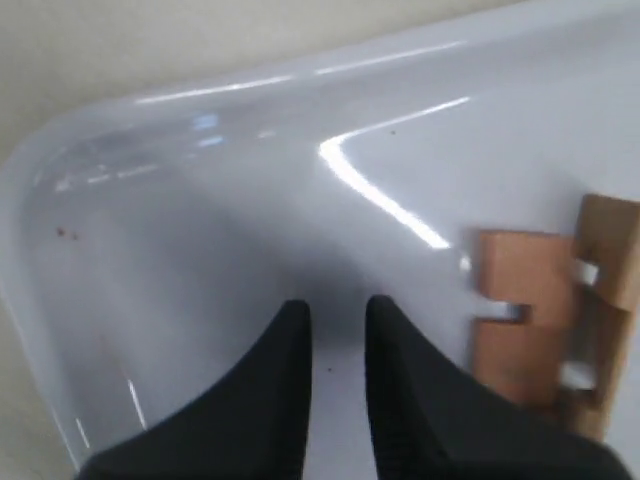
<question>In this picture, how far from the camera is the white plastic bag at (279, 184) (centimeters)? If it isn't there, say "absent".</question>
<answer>absent</answer>
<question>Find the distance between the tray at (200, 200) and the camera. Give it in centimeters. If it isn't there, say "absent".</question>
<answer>12.0 centimetres.</answer>
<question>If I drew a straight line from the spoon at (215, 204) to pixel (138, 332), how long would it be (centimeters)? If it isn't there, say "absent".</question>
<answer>absent</answer>
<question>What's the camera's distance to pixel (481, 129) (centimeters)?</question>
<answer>12.6 centimetres.</answer>
